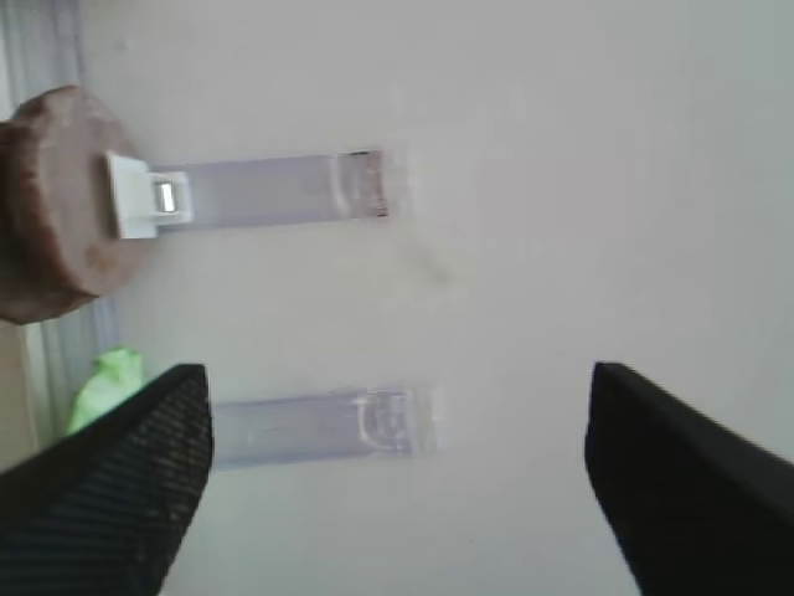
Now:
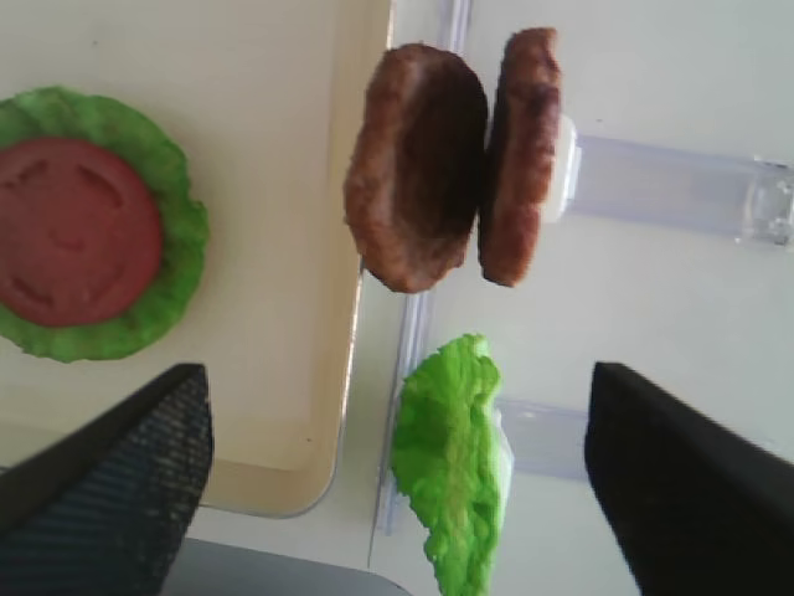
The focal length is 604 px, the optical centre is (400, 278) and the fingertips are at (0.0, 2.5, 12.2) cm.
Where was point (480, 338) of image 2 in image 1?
[134, 353]
